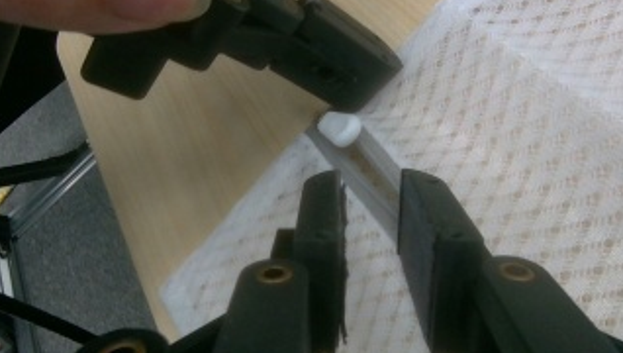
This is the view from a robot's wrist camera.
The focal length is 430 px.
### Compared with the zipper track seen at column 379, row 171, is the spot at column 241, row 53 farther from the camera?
no

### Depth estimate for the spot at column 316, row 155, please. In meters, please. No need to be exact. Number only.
0.15

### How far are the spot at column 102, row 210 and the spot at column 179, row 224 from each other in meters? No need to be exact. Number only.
1.07

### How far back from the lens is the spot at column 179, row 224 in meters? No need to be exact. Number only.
0.18

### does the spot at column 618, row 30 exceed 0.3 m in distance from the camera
no

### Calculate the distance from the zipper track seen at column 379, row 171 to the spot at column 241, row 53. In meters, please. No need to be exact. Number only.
0.06

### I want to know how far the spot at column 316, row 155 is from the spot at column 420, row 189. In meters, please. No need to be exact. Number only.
0.07

